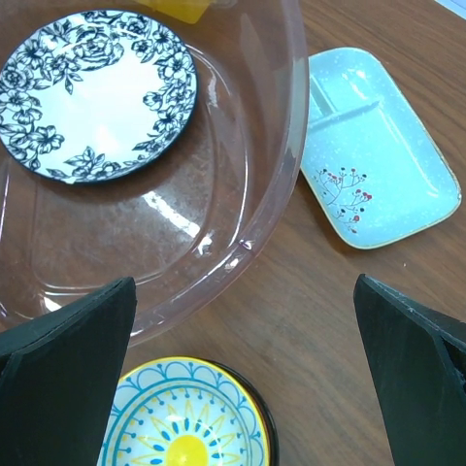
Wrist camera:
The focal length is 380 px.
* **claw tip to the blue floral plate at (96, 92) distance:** 0.358 meters.
